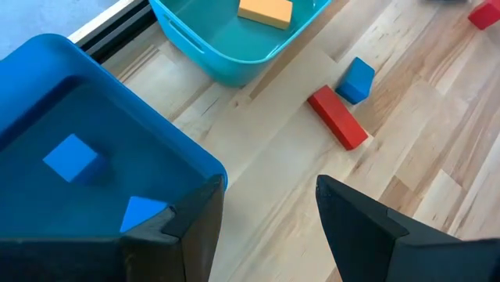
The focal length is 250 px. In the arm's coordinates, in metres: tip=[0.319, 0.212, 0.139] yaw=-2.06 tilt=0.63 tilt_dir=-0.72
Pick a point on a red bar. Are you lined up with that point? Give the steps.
Red bar: at (337, 117)
Spot straight below the gripper: (237, 201)
Offset right in the image ~ 0.106 m
Offset up in the image ~ 0.090 m
Image right, in the arm's axes = (cos(yaw), sin(yaw)) = (cos(-2.06), sin(-2.06)) = (-0.470, -0.883)
Image up, in the arm's axes = (-sin(yaw), cos(yaw)) = (0.883, -0.470)
Move = offset right * image right + offset up * image up = 0.106 * (-0.470, -0.883) + 0.090 * (0.883, -0.470) = (0.030, -0.136) m
Target = tip + move = (0.319, 0.212) + (0.030, -0.136) = (0.349, 0.076) m
Distance to move = sqrt(0.030**2 + (-0.136)**2) = 0.139 m
Lined up (within 0.02 m)? 0.139 >= 0.02, so no
